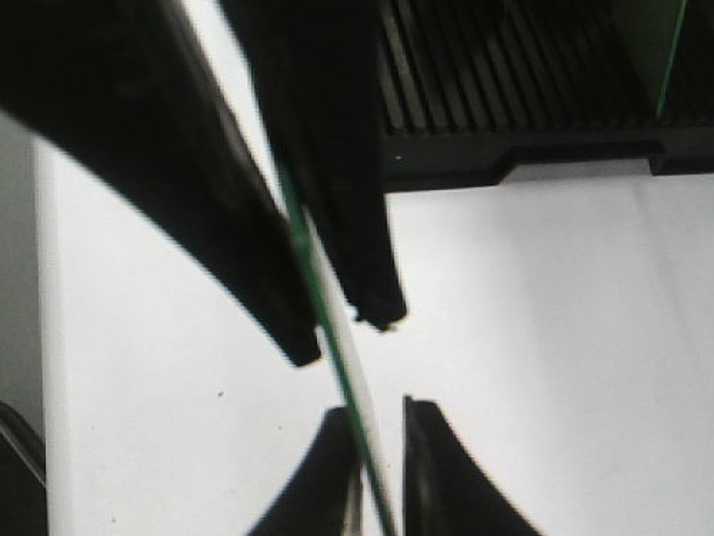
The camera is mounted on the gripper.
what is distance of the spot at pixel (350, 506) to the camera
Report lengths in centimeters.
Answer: 8.4 cm.
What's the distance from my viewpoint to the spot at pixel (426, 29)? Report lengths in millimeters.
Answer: It's about 311 mm away.
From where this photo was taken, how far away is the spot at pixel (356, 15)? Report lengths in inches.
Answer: About 2.5 in.
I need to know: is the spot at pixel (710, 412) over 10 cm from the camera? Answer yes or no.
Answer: yes
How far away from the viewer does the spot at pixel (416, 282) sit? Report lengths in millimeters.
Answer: The spot at pixel (416, 282) sits about 284 mm away.
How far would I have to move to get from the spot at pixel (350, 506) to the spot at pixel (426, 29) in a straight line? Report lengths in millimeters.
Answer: About 266 mm.
